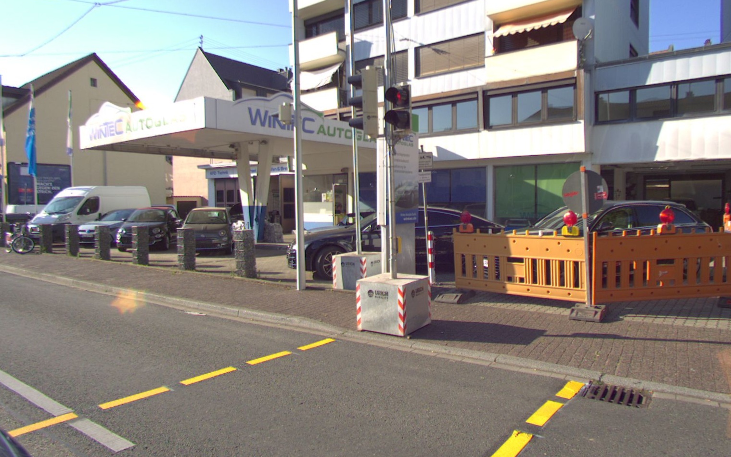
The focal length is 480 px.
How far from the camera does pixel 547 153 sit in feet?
54.0

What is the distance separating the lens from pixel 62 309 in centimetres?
804

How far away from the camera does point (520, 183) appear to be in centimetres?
1786

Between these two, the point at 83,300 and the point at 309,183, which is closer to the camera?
the point at 83,300

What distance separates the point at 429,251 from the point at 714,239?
4.29 m

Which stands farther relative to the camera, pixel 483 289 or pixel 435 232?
pixel 435 232

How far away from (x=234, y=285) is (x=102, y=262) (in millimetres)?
6734

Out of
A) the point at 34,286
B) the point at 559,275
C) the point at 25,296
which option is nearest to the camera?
the point at 559,275

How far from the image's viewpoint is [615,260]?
21.1ft

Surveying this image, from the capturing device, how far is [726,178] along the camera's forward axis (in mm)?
21492

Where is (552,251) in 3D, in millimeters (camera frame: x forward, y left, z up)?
(6767, -2700, -316)

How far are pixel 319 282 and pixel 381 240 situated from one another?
7.79 feet

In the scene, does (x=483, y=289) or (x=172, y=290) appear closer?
(x=483, y=289)

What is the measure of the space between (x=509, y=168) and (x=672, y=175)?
10.8 m

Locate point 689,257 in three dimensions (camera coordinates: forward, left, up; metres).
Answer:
(6.44, -4.51, -0.39)

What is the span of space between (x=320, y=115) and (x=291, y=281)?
7.82 metres

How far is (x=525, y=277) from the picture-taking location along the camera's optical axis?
7104 mm

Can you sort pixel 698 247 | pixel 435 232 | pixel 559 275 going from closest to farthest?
pixel 698 247
pixel 559 275
pixel 435 232

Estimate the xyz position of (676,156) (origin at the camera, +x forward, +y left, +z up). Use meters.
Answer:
(14.52, -9.80, 2.19)

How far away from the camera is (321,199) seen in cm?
2679

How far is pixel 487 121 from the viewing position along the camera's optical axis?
17898 mm

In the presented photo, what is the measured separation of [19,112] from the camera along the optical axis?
114 feet

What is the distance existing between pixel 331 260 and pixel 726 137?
12.5 metres
